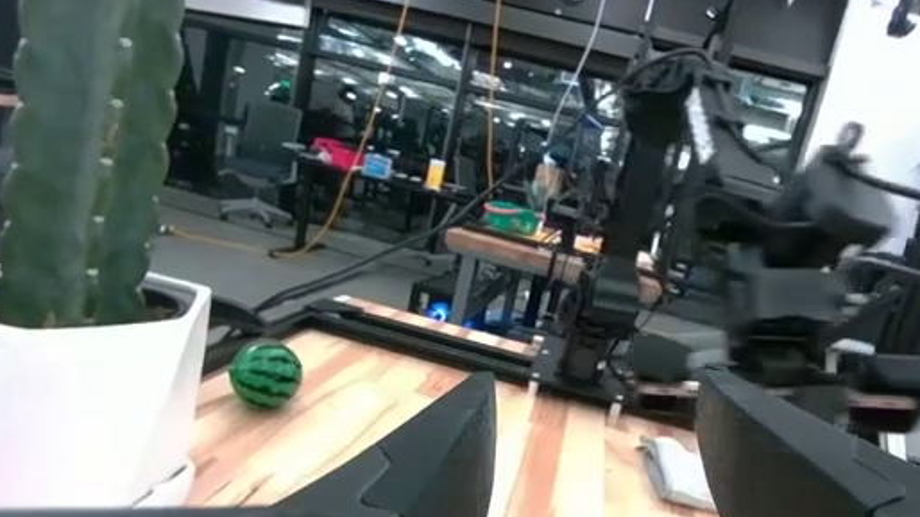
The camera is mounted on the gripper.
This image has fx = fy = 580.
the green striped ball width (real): 6.1cm
